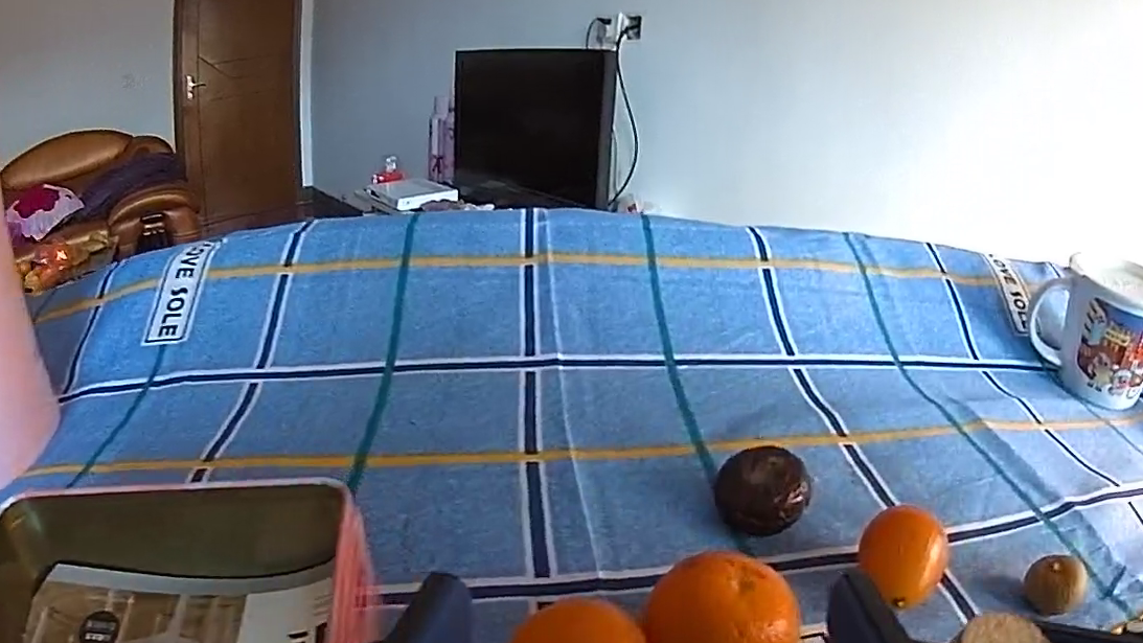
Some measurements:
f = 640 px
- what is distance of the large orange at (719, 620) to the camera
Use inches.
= 6.7
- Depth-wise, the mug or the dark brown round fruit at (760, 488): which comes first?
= dark brown round fruit
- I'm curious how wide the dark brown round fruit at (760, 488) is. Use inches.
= 1.5
